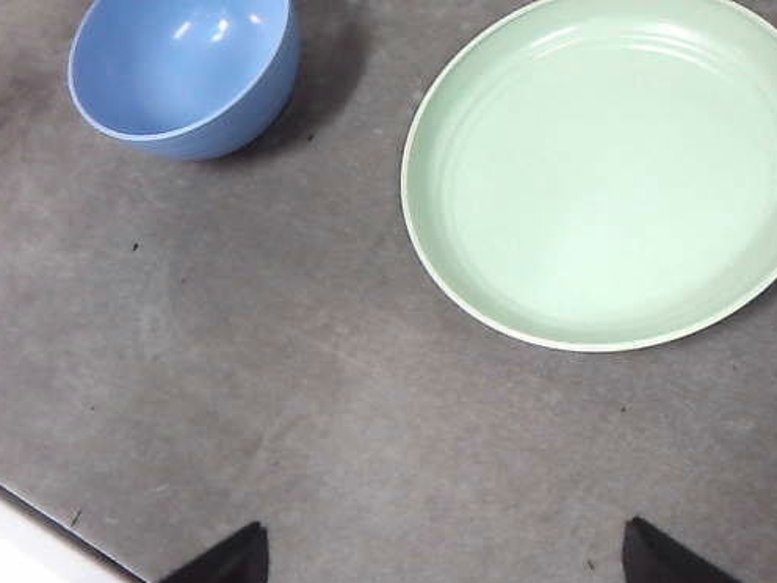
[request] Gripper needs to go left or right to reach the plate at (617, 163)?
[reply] right
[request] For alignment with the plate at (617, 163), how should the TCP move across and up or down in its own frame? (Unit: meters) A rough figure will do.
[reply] right by 0.09, up by 0.04
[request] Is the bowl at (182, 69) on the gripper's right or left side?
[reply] left
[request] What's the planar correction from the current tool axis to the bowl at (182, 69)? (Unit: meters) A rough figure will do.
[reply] left by 0.16, up by 0.09
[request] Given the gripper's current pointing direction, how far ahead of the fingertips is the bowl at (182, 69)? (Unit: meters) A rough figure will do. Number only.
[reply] 0.38
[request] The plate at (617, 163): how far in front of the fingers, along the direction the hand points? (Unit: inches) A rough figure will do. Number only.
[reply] 11
